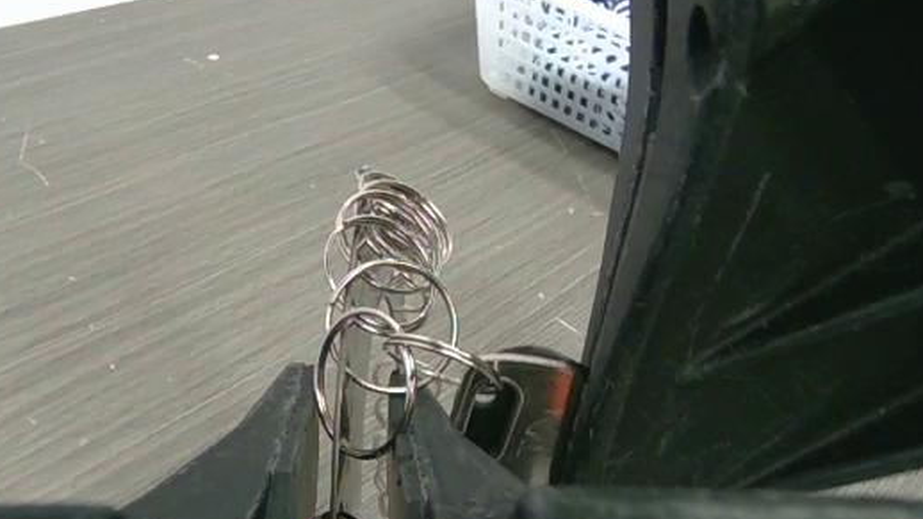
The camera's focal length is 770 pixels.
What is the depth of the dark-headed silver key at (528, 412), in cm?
11.7
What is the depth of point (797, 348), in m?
0.096
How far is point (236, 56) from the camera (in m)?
0.569
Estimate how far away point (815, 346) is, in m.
0.096
